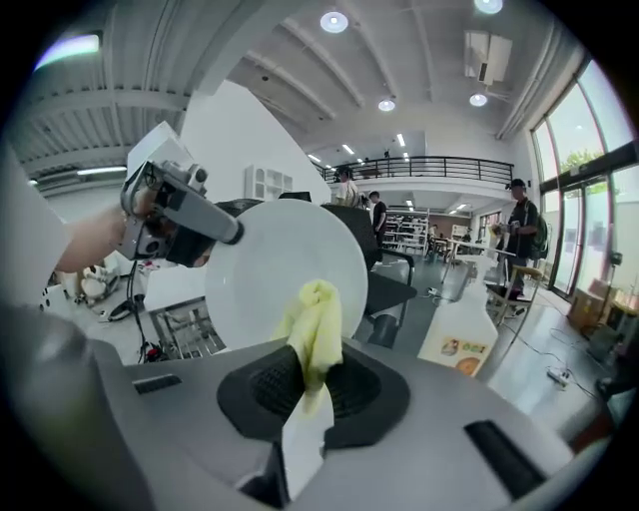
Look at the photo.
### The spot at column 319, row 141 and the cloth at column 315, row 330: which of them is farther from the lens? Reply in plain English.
That would be the spot at column 319, row 141.

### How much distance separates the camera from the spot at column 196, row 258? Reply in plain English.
It's 0.149m away.

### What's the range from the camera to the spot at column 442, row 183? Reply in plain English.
Maybe 3.716m.

